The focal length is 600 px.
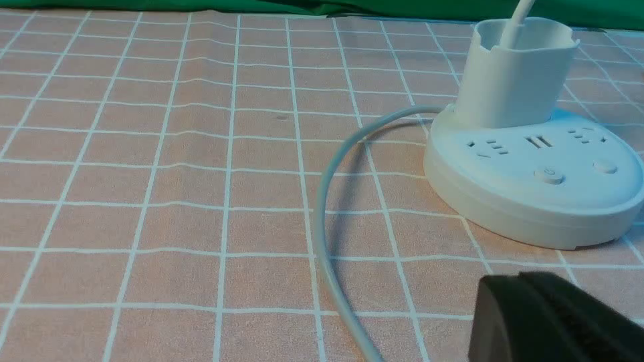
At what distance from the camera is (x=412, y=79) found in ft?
1.667

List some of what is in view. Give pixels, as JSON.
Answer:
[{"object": "cord", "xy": [322, 240]}]

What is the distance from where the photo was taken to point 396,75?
1.681ft

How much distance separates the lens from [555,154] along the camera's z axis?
0.379 meters

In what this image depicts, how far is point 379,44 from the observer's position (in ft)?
1.837

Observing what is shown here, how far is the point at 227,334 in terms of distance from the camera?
279mm

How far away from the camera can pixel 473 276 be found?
327mm

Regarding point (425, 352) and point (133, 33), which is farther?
point (133, 33)

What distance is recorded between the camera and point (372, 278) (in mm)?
318

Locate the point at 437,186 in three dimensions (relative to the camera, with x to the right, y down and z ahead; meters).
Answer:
(0.072, 0.003, 0.380)

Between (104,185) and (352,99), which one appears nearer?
(104,185)

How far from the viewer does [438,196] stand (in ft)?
1.251

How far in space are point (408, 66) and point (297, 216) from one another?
0.232m

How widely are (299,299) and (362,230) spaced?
0.065m

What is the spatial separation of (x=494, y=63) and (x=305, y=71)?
0.175 metres

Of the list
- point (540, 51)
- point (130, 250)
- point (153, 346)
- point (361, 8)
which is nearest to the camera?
point (153, 346)

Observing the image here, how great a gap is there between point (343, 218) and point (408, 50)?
0.832 feet

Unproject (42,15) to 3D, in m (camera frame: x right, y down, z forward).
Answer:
(-0.256, -0.152, 0.540)
